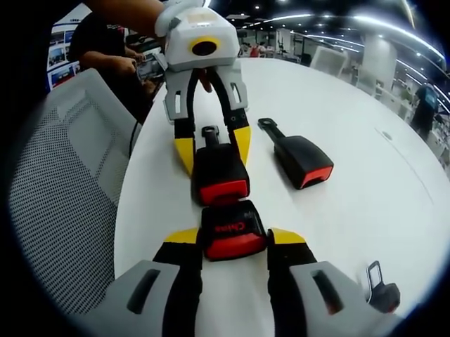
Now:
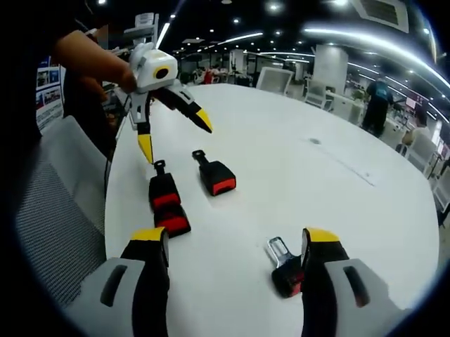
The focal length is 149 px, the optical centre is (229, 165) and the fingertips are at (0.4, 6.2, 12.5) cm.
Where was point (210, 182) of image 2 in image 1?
[302, 168]
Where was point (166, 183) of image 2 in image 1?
[225, 161]
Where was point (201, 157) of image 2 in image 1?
[272, 128]
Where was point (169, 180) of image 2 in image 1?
[230, 155]
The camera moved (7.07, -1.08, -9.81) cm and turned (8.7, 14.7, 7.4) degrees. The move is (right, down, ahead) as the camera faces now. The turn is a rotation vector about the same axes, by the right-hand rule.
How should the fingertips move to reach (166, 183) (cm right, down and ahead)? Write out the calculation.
Match in image 1: (225, 161)
Lens distortion: too large to triangulate
Depth ≈ 24.6 cm
Right of the camera ≈ -11.2 cm
Down from the camera ≈ 3.2 cm
From the fingertips = (right, down, depth) − fingertips = (-11.2, 3.2, 24.6) − (0.4, 6.2, 12.5) = (-11.6, -3.0, 12.1) cm
Between the fingers? no
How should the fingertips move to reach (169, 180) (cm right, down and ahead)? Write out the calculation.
Match in image 1: (230, 155)
Lens distortion: too large to triangulate
Depth ≈ 25.4 cm
Right of the camera ≈ -11.0 cm
Down from the camera ≈ 2.6 cm
From the fingertips = (right, down, depth) − fingertips = (-11.0, 2.6, 25.4) − (0.4, 6.2, 12.5) = (-11.4, -3.6, 12.9) cm
Between the fingers? no
